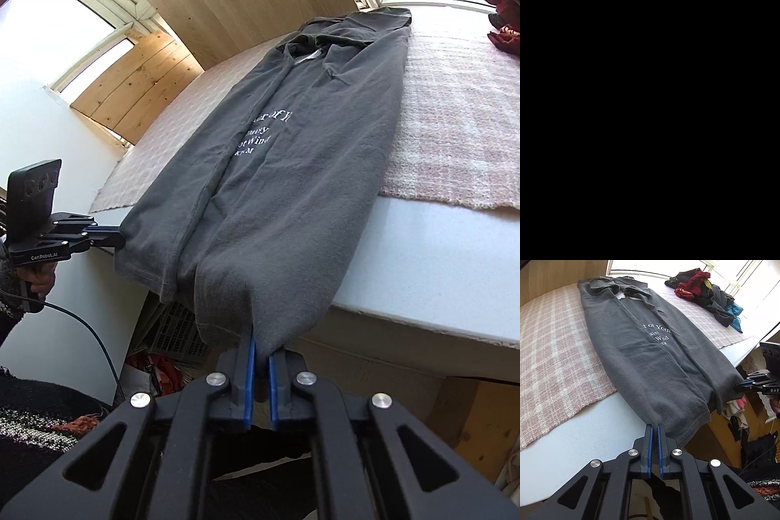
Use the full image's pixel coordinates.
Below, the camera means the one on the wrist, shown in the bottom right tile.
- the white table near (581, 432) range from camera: 0.123 m
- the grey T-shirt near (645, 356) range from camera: 0.183 m
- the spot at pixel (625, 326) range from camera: 0.207 m
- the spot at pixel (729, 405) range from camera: 0.711 m
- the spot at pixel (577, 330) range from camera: 0.187 m
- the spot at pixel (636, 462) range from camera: 0.070 m
